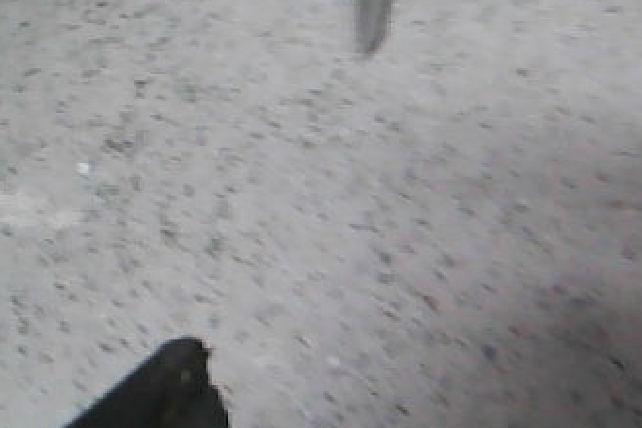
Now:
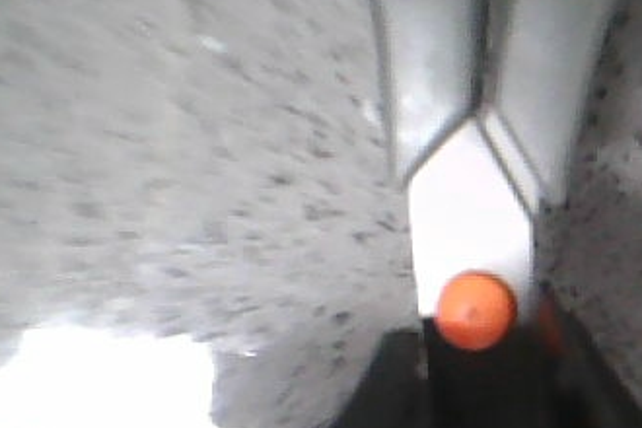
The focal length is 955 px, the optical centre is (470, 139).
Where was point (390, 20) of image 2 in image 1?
out of view
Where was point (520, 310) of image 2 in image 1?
moved
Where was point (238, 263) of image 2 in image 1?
out of view
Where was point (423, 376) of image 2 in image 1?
on the gripper
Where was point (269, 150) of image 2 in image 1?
out of view
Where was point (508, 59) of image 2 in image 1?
out of view
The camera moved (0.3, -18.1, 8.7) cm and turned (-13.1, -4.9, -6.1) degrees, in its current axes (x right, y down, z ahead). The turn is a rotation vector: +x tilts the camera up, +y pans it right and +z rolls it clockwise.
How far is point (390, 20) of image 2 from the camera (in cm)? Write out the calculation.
Match in image 1: out of view, so can't triangulate
Depth by eye ≈ 10.9 cm
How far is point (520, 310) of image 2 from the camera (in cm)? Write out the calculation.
Match in image 1: it moved, so can't triangulate
Depth by eye ≈ 10.5 cm
